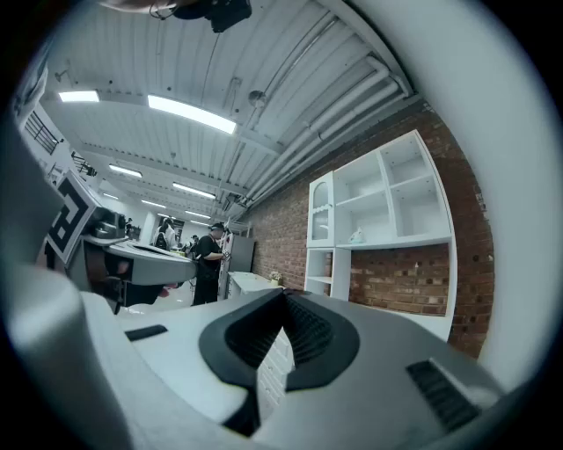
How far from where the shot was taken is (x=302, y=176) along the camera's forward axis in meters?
2.05

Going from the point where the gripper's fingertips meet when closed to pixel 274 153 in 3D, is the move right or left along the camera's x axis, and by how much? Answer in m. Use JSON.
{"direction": "left", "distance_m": 0.108}

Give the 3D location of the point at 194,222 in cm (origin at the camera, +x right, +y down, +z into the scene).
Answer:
(-353.7, -3.5, 481.0)

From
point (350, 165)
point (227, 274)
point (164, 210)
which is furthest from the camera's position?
point (164, 210)

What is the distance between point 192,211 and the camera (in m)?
4.59

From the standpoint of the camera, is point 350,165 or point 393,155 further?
point 350,165

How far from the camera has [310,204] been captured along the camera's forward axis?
1.22m

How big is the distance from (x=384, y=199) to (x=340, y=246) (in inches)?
17.55

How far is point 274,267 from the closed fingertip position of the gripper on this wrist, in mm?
2150

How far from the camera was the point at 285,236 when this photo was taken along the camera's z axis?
206.1 centimetres

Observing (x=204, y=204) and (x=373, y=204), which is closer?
(x=373, y=204)

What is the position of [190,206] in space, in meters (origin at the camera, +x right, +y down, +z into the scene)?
(-3.584, -0.687, 4.562)

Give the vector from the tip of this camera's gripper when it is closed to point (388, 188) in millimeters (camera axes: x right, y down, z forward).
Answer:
(629, -260, 538)

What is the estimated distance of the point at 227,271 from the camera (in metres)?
2.61

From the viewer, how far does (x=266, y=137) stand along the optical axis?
186.4 cm

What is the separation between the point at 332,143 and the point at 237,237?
2.49 m

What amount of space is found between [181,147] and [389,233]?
11.325 feet

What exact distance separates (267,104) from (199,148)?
5.317 ft

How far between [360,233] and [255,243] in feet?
8.52

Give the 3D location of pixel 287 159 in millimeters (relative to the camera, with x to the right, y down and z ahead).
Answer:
(77, -998, 1940)

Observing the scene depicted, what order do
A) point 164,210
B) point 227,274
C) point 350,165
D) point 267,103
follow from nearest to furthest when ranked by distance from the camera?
point 350,165 → point 267,103 → point 227,274 → point 164,210

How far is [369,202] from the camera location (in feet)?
2.75

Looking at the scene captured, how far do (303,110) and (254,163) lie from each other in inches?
57.23

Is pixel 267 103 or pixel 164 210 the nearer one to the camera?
pixel 267 103

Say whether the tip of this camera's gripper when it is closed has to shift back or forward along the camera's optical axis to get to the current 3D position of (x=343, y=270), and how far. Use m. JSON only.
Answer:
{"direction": "forward", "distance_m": 0.813}

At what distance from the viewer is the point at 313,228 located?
1130mm

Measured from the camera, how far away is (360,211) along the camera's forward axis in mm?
1013
